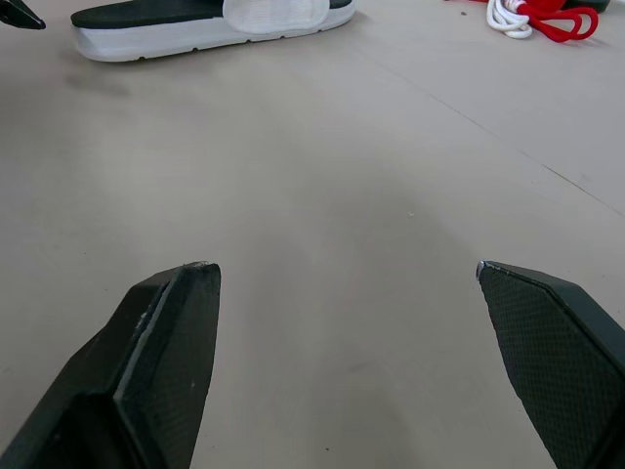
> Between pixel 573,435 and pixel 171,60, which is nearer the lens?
Pixel 573,435
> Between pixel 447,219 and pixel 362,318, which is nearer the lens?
Pixel 362,318
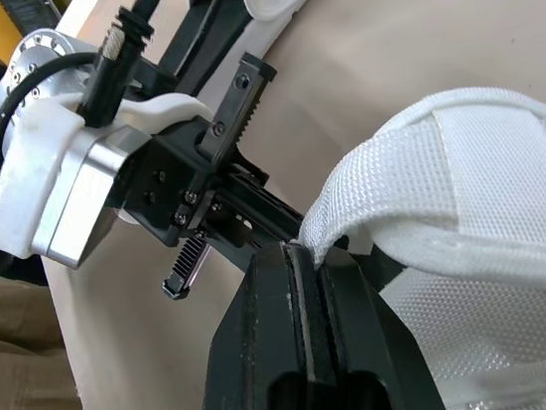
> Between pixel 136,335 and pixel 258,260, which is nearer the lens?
Pixel 258,260
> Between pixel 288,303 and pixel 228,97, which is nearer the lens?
Pixel 288,303
